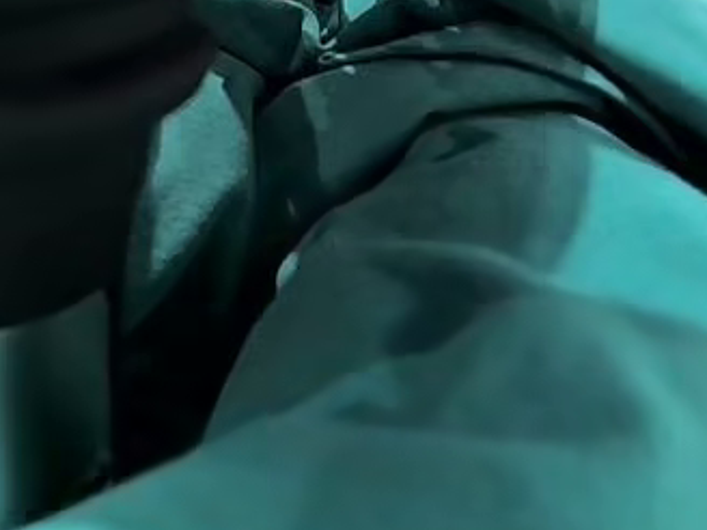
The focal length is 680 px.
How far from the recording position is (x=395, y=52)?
120mm

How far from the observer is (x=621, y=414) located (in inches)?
3.04

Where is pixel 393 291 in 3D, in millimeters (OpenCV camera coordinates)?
(5, 3, 90)

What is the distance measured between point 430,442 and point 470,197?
0.039 m

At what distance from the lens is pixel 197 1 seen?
0.065 m

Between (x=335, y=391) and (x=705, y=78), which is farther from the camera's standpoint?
(x=705, y=78)

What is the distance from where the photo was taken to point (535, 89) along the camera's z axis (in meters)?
0.118

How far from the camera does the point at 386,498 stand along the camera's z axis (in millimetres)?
70

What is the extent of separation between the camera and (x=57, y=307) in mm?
73

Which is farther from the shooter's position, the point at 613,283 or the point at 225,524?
the point at 613,283

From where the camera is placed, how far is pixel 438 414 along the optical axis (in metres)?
0.078

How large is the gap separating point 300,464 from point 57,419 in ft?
0.095

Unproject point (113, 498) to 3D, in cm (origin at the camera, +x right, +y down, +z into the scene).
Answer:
(-2.4, 2.3, 6.9)

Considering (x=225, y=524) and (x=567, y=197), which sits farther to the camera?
(x=567, y=197)

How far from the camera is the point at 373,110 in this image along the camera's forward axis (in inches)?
4.45

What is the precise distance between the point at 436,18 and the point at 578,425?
0.081m

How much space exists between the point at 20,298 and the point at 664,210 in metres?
0.087

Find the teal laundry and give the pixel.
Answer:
[576, 393]
